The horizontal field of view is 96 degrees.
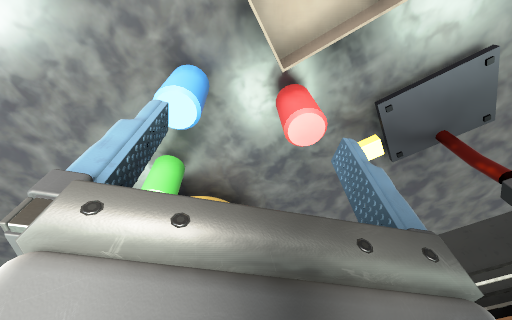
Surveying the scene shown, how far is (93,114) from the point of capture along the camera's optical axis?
1.299 feet

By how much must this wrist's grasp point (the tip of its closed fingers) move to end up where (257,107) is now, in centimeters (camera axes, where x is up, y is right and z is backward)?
(7.4, 0.2, -25.2)

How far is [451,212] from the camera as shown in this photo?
600mm

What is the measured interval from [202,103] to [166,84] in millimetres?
48

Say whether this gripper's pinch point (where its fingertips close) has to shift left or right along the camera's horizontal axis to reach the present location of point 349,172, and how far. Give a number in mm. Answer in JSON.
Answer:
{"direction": "right", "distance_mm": 55}

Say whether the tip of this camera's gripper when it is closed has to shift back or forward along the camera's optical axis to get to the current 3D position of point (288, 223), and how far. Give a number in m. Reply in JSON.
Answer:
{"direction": "back", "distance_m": 0.086}

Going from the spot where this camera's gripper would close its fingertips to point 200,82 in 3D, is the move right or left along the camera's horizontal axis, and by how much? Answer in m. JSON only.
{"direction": "left", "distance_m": 0.078}

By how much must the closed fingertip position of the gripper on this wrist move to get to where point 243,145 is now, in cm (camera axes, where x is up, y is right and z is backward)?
(1.1, -2.4, -29.6)

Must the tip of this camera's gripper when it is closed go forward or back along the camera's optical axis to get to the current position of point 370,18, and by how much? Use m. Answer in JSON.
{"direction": "forward", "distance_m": 0.117}

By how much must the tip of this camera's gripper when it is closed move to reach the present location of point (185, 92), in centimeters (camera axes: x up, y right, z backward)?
(6.3, -8.4, -12.6)

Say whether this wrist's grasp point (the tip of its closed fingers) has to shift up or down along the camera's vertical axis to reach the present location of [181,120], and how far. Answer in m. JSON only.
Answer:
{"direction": "up", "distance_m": 0.033}

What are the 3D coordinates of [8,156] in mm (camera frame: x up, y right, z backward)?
(7, -462, -436)

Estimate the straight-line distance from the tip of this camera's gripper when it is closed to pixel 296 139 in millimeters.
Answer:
180

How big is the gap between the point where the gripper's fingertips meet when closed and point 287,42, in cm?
22.5

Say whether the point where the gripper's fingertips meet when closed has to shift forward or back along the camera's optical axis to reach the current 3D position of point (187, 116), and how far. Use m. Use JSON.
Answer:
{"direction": "forward", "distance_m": 0.142}

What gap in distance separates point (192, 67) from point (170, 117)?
0.099 metres

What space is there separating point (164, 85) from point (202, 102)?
0.050 m

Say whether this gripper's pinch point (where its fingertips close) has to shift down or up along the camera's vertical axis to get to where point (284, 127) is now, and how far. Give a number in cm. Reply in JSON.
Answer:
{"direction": "up", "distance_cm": 2.7}

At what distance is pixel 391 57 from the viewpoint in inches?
14.40

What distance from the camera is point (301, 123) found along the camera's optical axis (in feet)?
1.011
